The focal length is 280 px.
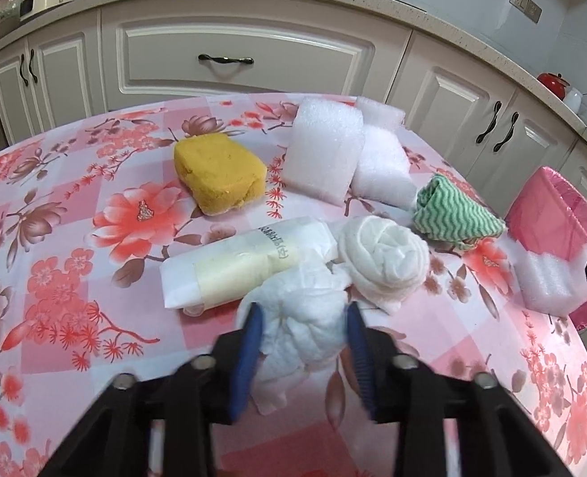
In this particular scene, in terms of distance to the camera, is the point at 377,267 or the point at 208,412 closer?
the point at 208,412

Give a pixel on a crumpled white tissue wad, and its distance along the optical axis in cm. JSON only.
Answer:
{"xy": [302, 329], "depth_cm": 11.0}

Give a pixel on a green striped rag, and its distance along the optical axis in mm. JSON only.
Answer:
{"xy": [454, 213], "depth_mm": 180}

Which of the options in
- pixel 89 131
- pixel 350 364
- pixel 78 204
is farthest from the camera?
pixel 89 131

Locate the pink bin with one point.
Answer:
(552,213)

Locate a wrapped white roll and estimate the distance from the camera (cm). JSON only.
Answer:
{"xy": [239, 262], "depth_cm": 13.0}

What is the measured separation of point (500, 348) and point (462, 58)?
1.882 feet

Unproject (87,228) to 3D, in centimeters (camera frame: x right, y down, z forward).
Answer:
(-14.8, -0.8, 15.8)

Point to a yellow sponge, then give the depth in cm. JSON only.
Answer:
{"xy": [219, 175], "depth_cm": 16.8}

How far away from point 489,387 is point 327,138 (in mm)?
171

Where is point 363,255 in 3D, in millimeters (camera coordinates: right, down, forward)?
(37, 9, 143)

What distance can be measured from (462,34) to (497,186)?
0.464 meters

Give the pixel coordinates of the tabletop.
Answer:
[60,271]

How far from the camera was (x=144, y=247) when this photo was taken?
0.522ft

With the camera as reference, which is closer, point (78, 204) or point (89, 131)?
point (78, 204)

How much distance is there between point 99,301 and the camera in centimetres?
12.9

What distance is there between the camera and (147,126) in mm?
253

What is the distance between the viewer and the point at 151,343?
12.2 centimetres

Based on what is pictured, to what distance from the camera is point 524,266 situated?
0.640ft

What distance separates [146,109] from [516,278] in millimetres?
455

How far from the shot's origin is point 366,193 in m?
0.224

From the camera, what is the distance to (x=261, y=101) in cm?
32.9

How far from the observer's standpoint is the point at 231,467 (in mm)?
91
